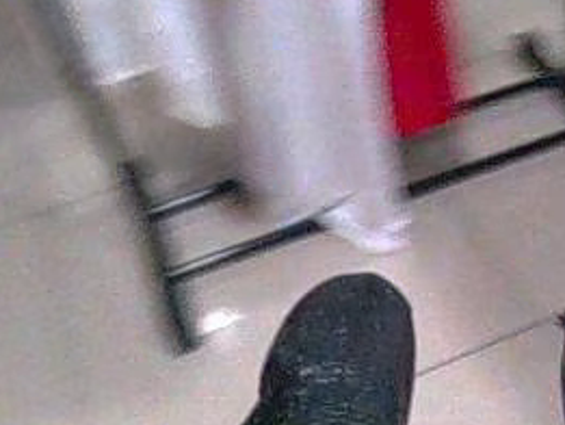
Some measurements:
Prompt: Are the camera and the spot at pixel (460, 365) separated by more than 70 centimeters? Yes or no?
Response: yes

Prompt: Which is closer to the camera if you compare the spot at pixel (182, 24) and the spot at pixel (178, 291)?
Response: Closer: the spot at pixel (182, 24)

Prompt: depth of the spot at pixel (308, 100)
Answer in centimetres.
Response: Looks like 100.8 centimeters.

